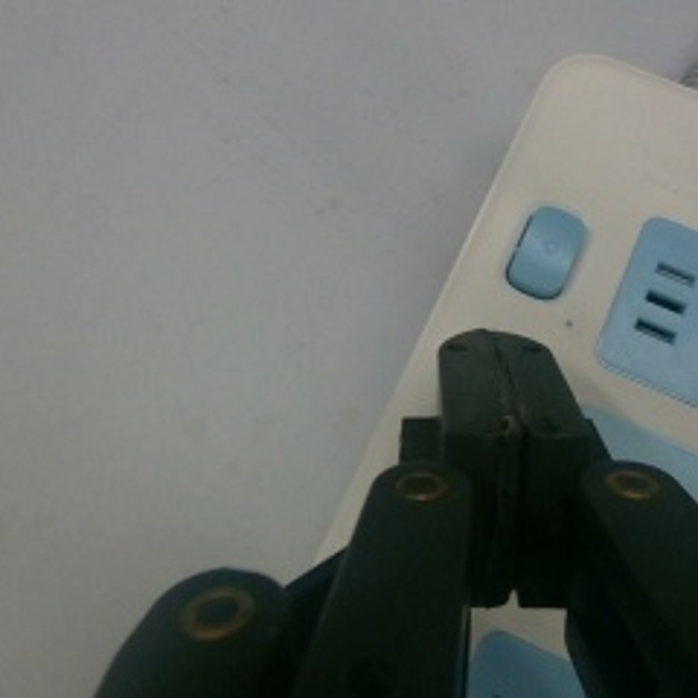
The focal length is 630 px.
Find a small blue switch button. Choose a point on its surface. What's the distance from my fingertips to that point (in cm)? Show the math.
Where the fingertips would meet: at (482, 385), depth ≈ 11.2 cm
Small blue switch button: at (548, 251), depth ≈ 12.2 cm
Ahead = object depth - fingertip depth = 12.2 - 11.2 = 1.0 cm
Right of the fingertips ≈ 1.4 cm
Down from the fingertips ≈ -2.5 cm
Straight-line distance = √(ahead² + right² + down²) = √(1.0² + 1.4² + (-2.5)²) = 3.0 cm
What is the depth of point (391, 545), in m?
0.060
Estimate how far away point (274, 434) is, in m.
0.143
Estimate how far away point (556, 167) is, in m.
0.129
